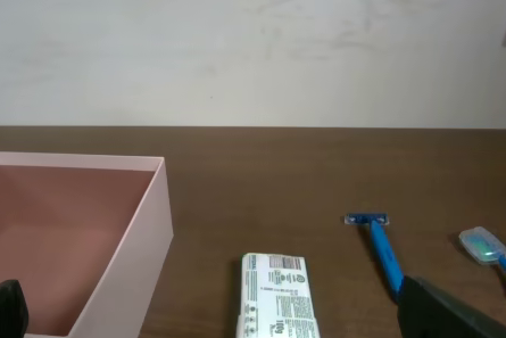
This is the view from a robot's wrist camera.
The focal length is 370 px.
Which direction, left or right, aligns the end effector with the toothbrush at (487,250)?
right
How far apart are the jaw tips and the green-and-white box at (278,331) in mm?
179 mm
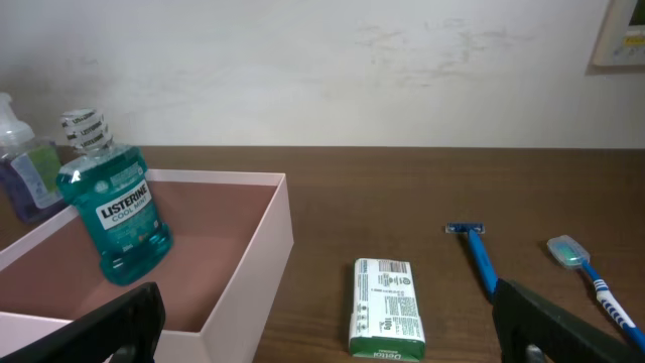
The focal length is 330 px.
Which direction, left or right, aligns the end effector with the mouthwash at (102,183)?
left
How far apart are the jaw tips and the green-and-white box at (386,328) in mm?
178 mm
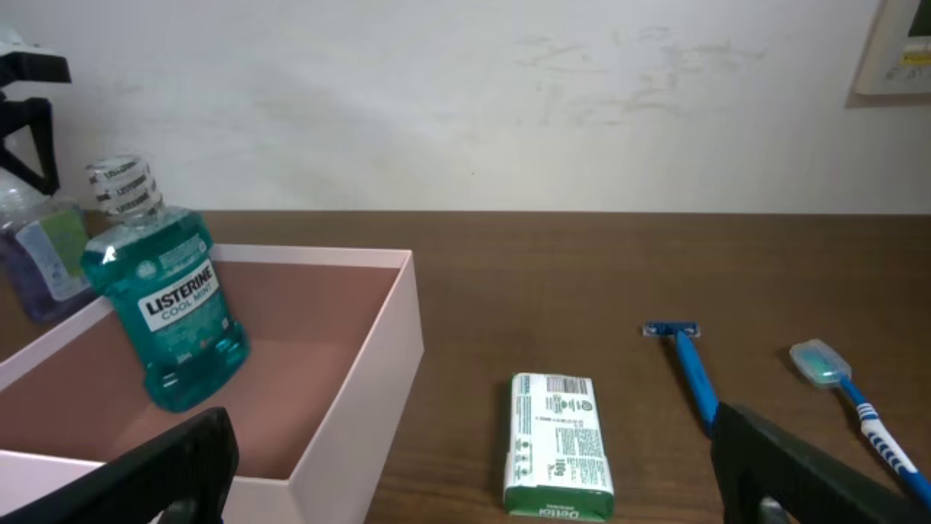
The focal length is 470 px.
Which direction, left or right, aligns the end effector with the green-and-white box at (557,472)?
right
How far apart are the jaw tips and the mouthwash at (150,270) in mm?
271 mm
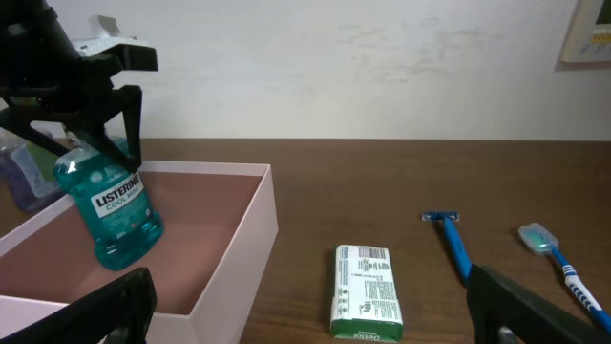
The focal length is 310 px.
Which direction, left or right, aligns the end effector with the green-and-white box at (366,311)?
right
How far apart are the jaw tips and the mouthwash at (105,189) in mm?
274 mm
